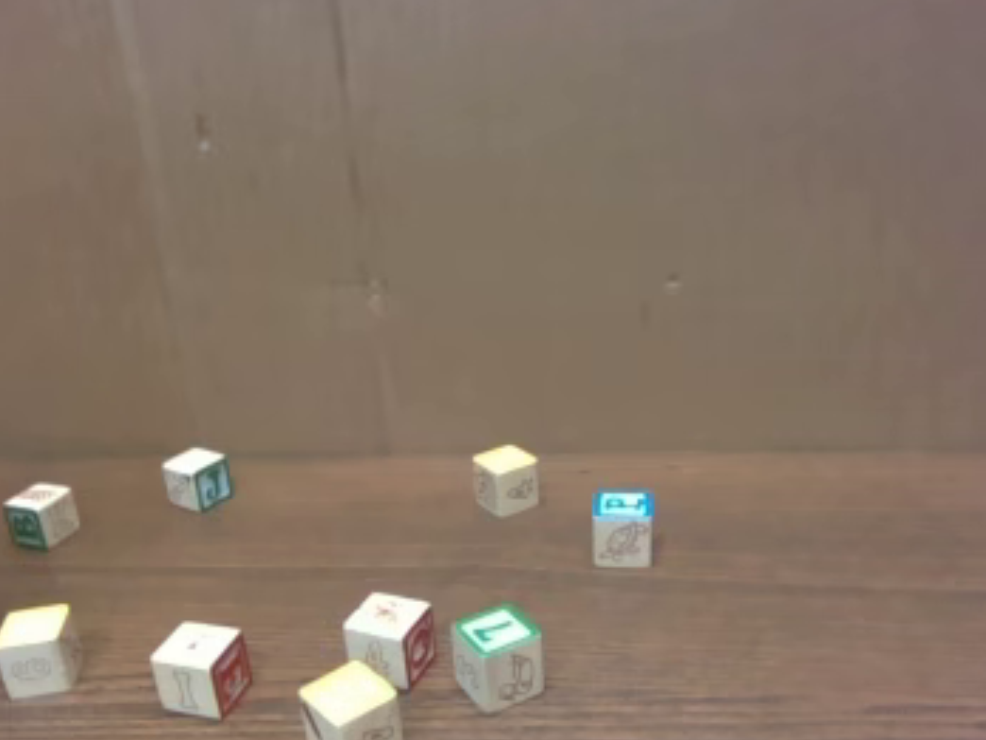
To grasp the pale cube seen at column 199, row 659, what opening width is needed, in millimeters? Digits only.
45

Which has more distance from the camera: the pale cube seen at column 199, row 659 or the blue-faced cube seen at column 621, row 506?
blue-faced cube

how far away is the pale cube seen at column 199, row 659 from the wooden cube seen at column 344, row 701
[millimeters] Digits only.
77

